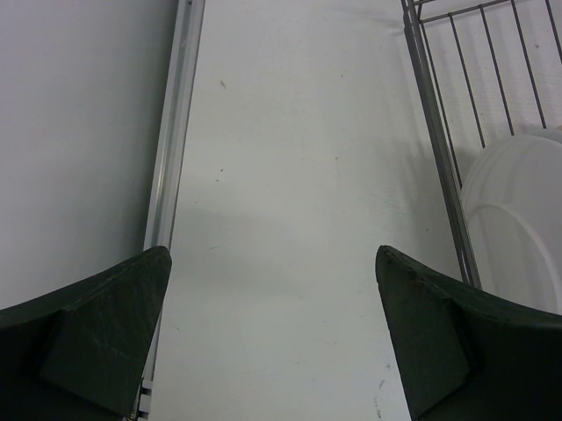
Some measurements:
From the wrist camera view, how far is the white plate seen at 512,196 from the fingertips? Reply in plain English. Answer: About 191 mm.
